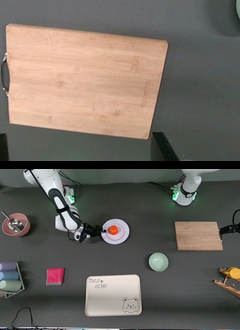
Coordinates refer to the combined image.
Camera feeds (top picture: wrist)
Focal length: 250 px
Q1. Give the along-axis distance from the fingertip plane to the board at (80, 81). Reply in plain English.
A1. That'd be 37 centimeters.

